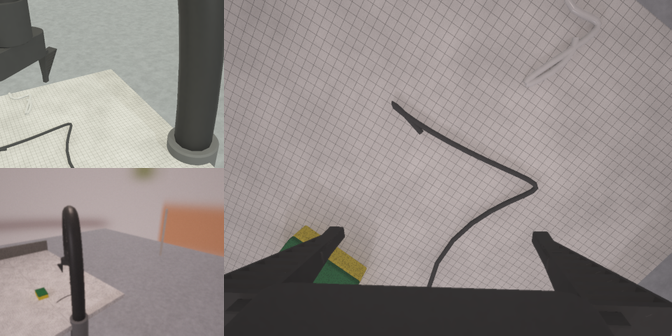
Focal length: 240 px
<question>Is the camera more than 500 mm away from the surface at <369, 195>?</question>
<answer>No.</answer>
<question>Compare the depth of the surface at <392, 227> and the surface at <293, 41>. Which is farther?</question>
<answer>The surface at <392, 227>.</answer>
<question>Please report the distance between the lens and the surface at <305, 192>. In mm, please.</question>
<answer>257 mm.</answer>
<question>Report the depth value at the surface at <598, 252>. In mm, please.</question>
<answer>269 mm.</answer>
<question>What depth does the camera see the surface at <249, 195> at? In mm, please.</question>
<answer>260 mm.</answer>
